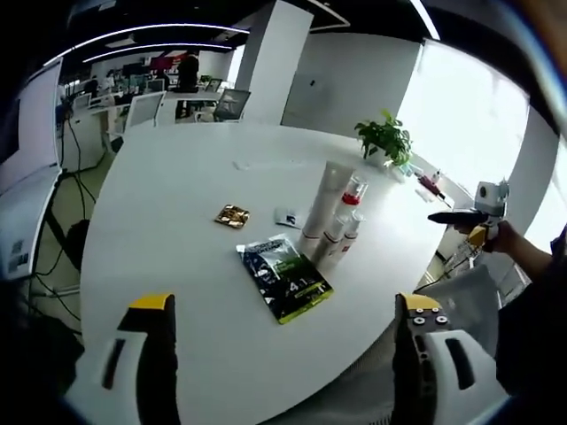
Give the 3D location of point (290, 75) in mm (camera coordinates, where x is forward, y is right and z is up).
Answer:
(2433, 49, 2213)

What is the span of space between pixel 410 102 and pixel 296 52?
6.188 feet

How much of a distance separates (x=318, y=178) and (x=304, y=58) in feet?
12.276

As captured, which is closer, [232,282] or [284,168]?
[232,282]

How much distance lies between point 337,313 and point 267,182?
0.395m

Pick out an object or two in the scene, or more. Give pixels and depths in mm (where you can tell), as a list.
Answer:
- bottles (340,211)
- dark sachet (283,279): 304 mm

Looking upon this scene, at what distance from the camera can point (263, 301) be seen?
0.871 ft

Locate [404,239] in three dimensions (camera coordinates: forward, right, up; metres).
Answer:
(0.502, 0.369, -0.084)

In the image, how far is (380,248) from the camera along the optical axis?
439 mm

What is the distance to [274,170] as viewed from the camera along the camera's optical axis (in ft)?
2.023

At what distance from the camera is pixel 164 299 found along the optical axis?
8.4cm

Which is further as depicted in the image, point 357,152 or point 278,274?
point 357,152

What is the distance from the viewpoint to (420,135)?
1.846 meters

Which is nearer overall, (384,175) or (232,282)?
(232,282)

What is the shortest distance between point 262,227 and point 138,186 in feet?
1.179

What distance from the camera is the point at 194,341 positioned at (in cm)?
18.5

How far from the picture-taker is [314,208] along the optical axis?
32.2 centimetres

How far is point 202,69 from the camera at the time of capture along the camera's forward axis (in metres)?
4.179
